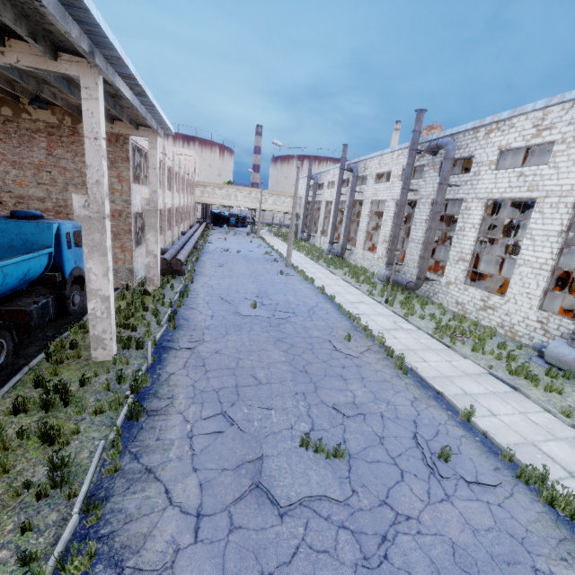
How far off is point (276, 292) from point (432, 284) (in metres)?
11.2

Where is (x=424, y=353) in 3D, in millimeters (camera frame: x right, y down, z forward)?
(5644, 2720, 11844)

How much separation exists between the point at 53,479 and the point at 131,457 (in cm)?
122

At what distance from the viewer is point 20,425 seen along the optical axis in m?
6.20

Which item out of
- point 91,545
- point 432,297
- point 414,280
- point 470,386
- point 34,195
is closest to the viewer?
point 91,545

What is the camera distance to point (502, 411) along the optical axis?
28.2ft

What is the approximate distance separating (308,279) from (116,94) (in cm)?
1525

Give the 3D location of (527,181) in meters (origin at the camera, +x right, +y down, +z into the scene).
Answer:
(11.98, -5.26, 14.34)

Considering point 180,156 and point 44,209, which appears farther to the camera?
point 180,156

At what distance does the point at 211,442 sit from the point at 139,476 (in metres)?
1.45

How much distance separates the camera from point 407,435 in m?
7.19

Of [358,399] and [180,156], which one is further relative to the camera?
[180,156]

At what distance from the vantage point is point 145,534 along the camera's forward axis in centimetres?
448

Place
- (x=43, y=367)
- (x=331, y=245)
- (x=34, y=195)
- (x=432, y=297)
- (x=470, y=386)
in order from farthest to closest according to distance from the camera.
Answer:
(x=331, y=245), (x=432, y=297), (x=34, y=195), (x=470, y=386), (x=43, y=367)

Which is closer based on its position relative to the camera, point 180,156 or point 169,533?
point 169,533

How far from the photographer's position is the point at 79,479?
5.14 meters

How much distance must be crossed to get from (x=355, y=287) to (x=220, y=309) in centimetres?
1107

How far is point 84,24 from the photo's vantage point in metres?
5.41

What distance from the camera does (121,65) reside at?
275 inches

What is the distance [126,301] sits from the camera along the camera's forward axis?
13820mm

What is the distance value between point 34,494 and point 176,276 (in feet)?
50.2

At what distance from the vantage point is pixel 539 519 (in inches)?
213

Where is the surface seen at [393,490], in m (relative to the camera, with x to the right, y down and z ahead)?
(2.10, 4.01, 5.68)
